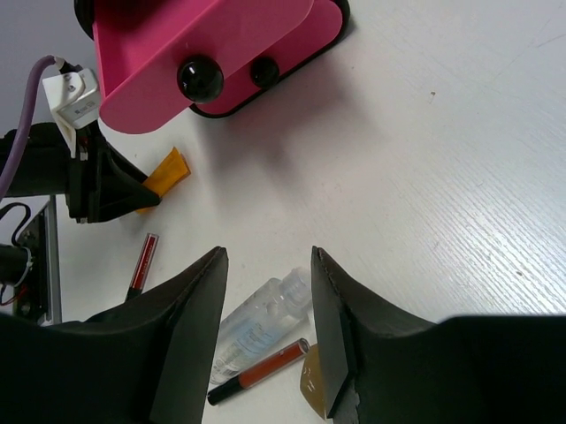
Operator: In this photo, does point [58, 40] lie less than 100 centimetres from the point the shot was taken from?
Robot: Yes
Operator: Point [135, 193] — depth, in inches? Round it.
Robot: 16 inches
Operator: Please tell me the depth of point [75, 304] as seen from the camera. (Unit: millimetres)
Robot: 479 millimetres
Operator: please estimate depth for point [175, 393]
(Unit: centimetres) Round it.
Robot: 8 centimetres
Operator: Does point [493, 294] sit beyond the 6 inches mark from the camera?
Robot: Yes
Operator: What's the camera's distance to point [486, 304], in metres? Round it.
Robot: 0.22 metres
